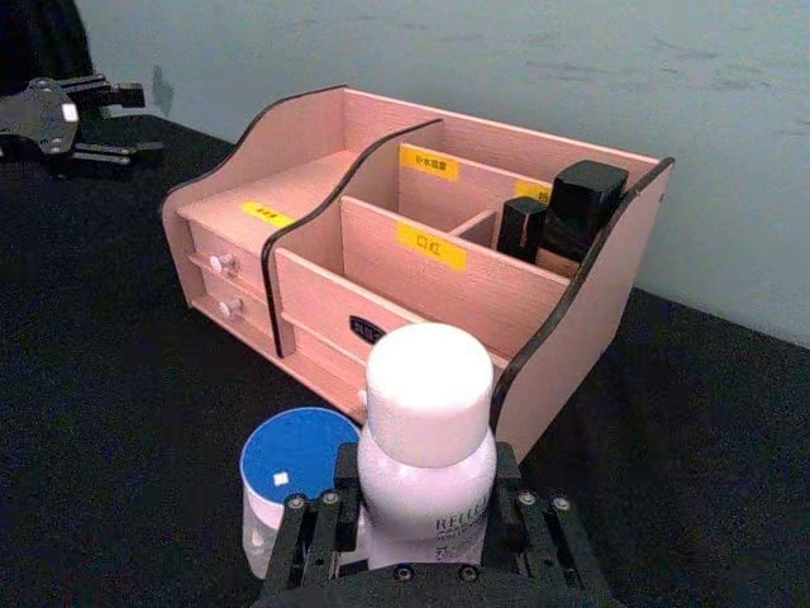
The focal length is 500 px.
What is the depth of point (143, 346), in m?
0.359
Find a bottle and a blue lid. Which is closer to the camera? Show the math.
Bottle: pixel (425, 449), depth ≈ 12.4 cm
Blue lid: pixel (291, 452), depth ≈ 22.0 cm
Comparison: 12.4 < 22.0
Answer: bottle
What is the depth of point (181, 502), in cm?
26.0
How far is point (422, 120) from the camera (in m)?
0.390
